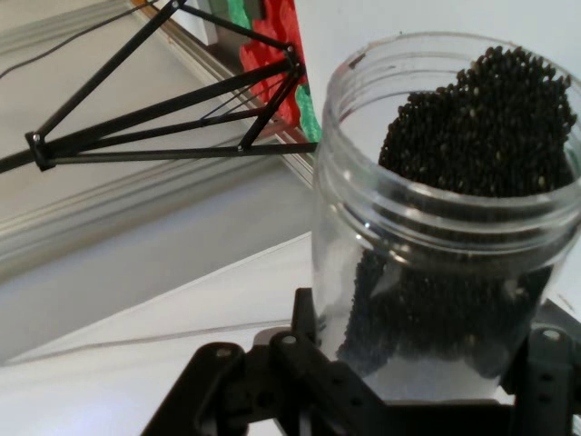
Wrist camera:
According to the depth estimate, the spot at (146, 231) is 109 centimeters from the camera.
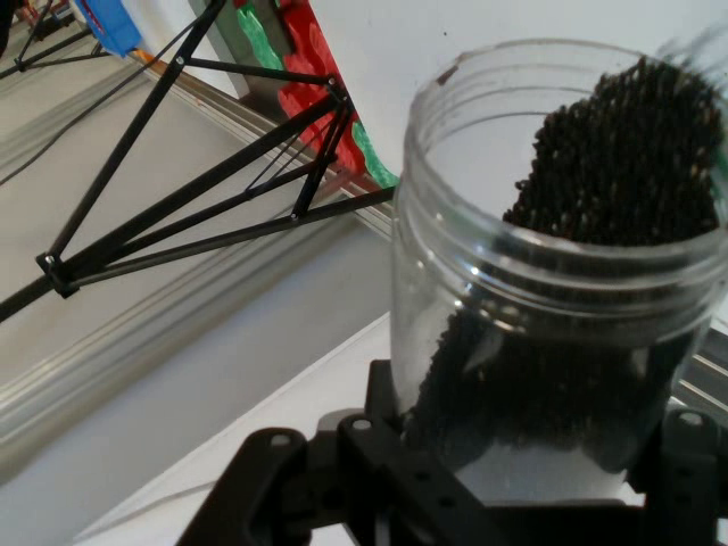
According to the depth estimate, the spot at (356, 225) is 119 centimeters from the camera.
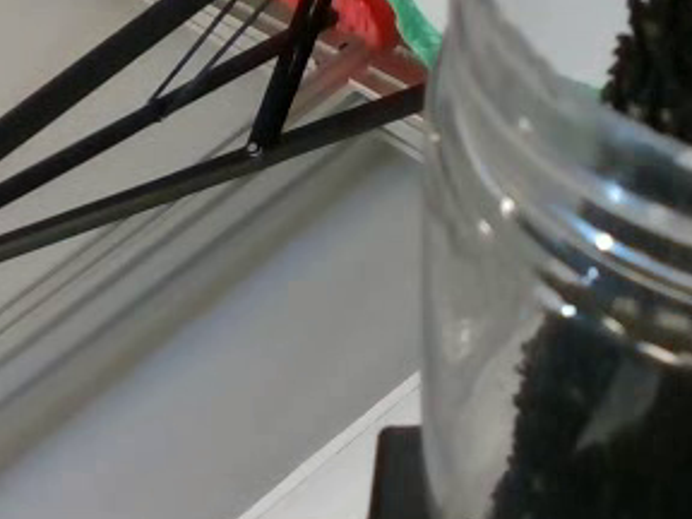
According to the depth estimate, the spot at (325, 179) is 120 centimeters from the camera.
